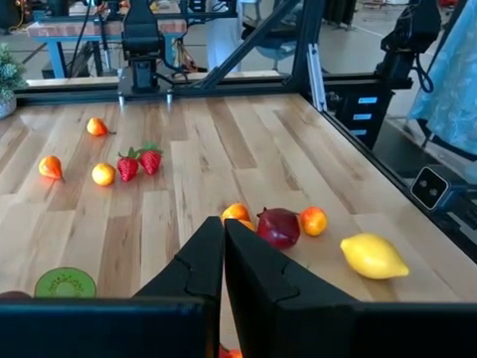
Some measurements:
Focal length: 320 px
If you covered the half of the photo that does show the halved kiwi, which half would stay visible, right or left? Right
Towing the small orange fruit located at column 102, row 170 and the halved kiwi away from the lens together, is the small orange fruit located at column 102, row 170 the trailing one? No
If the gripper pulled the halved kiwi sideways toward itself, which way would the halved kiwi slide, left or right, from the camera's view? Right
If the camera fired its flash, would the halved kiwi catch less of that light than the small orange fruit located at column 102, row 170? No
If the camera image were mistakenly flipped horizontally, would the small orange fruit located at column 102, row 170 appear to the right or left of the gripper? Right
